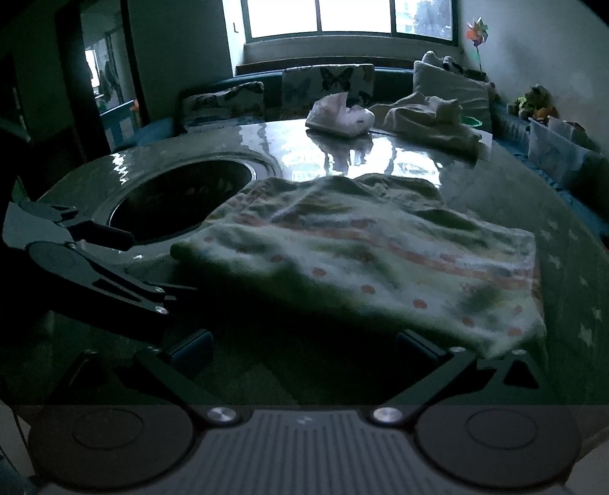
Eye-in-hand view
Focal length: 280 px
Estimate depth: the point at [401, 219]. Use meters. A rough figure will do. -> It's 0.24 m away.
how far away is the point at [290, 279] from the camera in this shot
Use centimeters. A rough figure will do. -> I'd say 19 cm.
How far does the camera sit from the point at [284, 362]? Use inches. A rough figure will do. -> 7 in.
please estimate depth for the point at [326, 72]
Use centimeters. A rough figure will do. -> Approximately 152 cm.
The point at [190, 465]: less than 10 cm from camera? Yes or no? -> Yes.
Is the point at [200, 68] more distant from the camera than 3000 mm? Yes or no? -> No.
